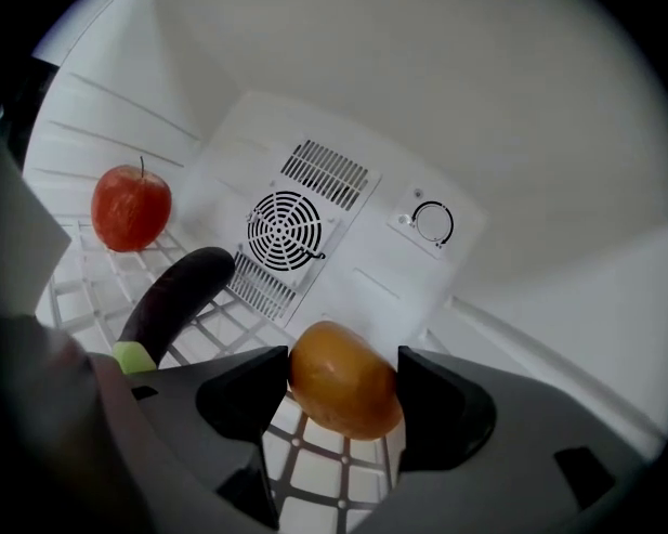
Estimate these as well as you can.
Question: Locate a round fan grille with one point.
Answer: (286, 225)

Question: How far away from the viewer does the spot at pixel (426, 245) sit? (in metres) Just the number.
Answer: 0.148

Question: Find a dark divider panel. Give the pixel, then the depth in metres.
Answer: No dark divider panel in view.

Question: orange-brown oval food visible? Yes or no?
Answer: Yes.

